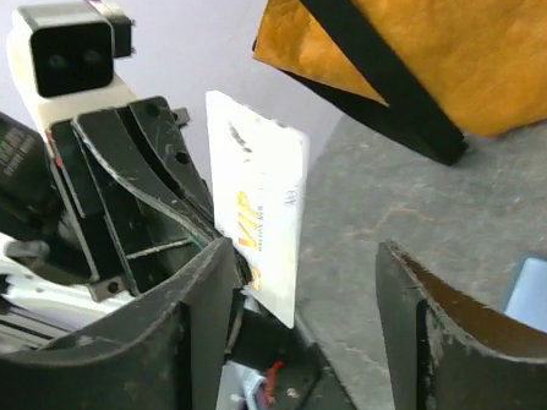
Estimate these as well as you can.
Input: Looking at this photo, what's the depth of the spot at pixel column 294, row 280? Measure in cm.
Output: Looks like 18 centimeters.
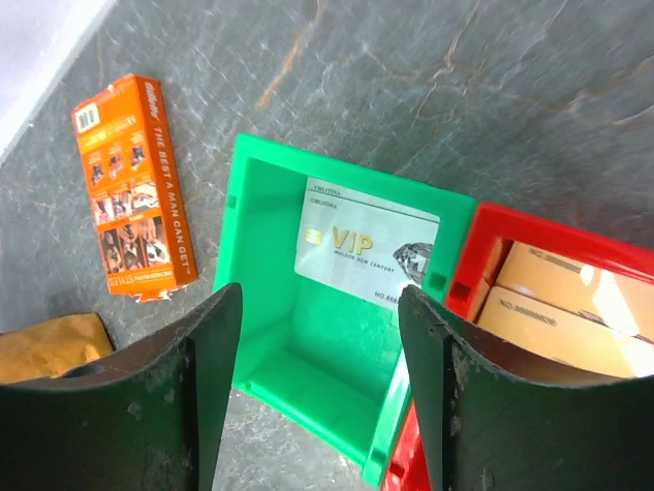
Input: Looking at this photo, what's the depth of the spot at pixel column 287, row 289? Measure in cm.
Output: Looks like 28 centimeters.
